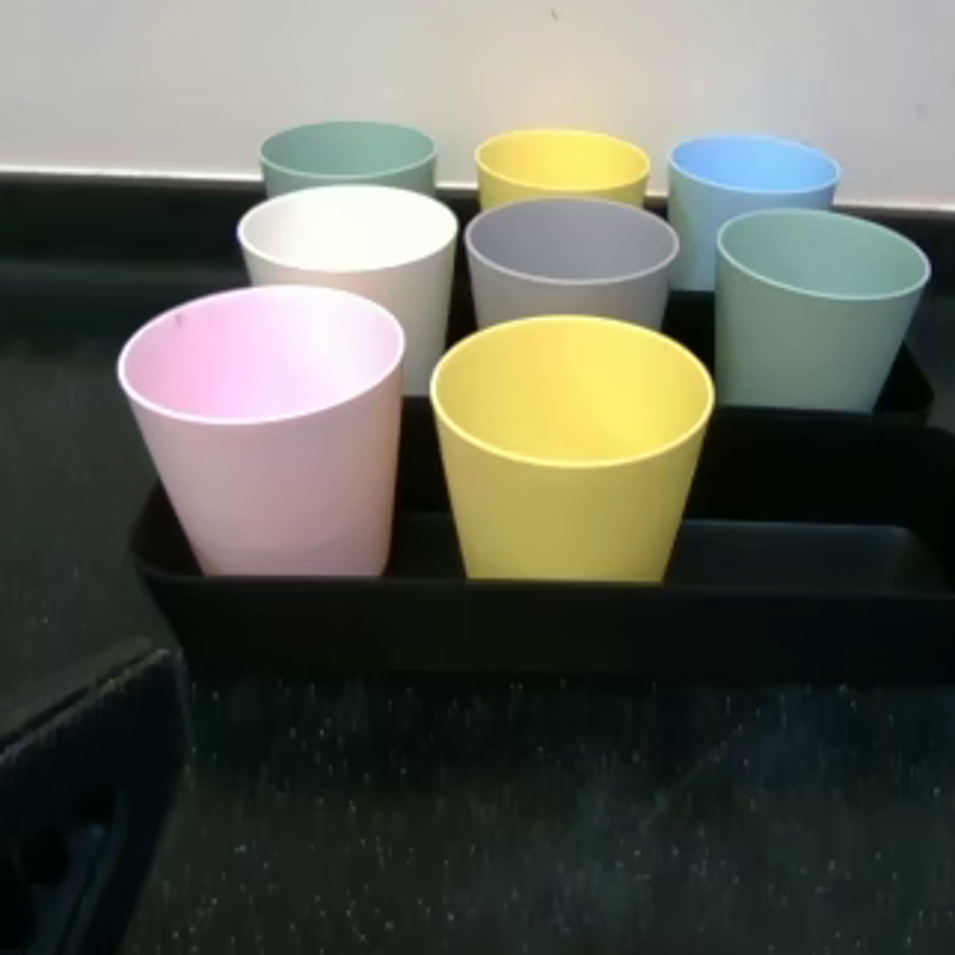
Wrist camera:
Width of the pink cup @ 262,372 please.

Approximately 0.065 m.

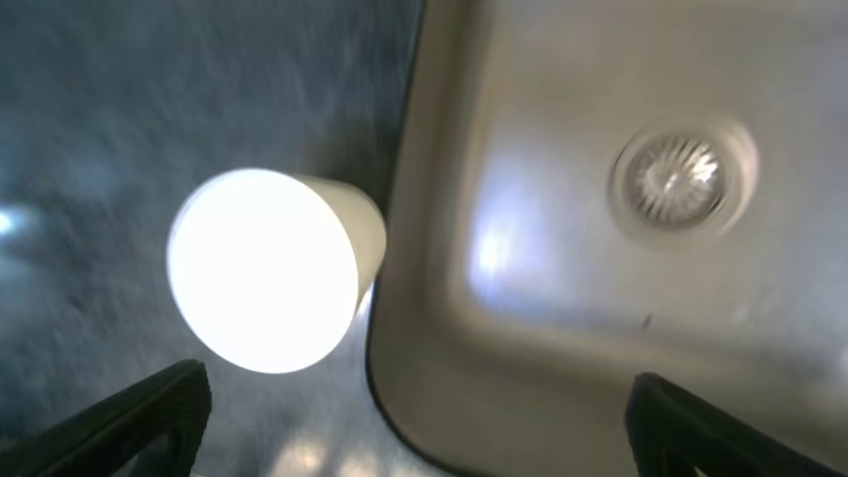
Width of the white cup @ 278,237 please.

Approximately 0.077 m.

